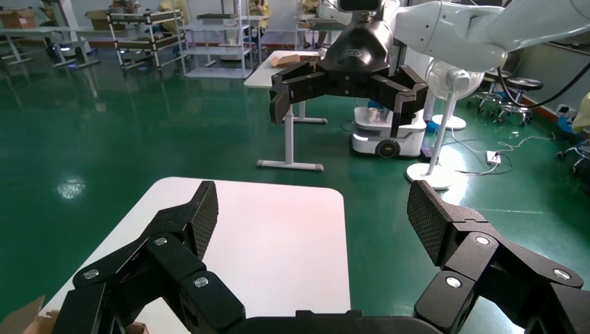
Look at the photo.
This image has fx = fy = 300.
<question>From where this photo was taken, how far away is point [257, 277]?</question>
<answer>It's about 620 mm away.</answer>
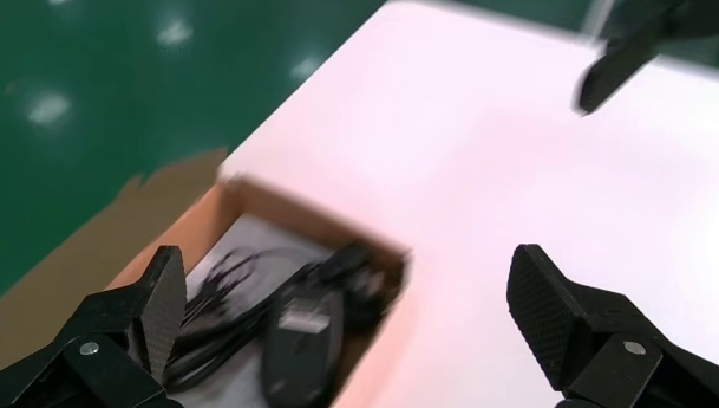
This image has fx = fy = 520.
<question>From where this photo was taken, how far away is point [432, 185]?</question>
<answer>It's about 537 mm away.</answer>
